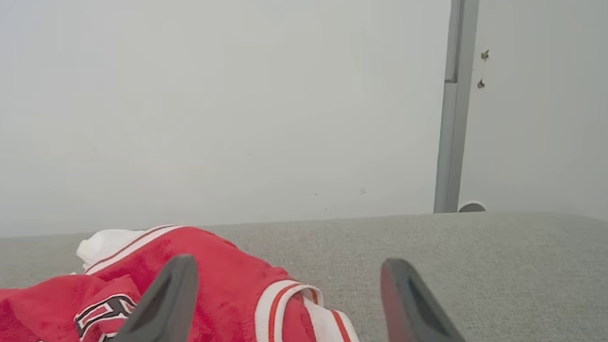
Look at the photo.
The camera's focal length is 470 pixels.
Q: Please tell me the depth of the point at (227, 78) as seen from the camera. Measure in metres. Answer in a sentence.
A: The point at (227, 78) is at a depth of 0.561 m.
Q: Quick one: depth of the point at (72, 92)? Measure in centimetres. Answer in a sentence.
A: The point at (72, 92) is at a depth of 55.4 cm.
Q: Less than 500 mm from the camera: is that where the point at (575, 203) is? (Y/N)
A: N
